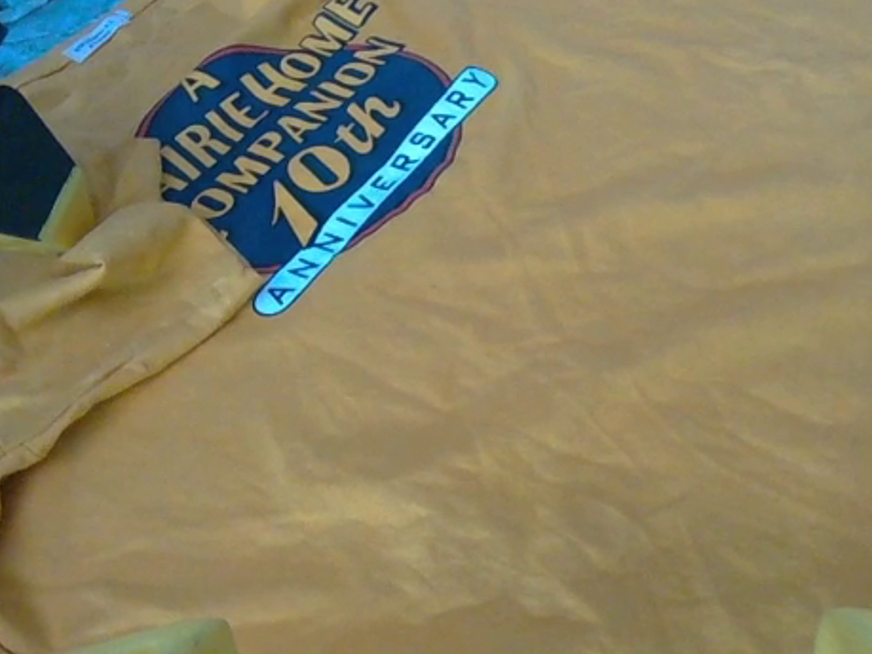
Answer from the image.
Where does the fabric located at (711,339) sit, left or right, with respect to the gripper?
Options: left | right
right
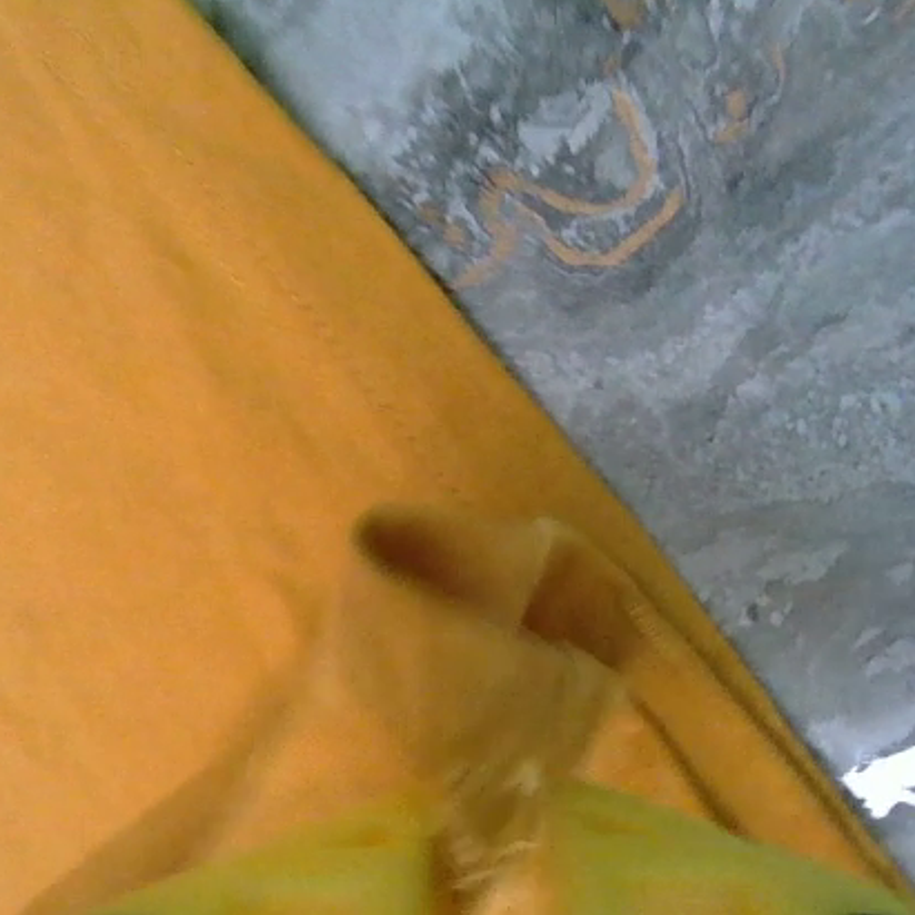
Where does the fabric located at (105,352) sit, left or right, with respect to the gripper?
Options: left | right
left
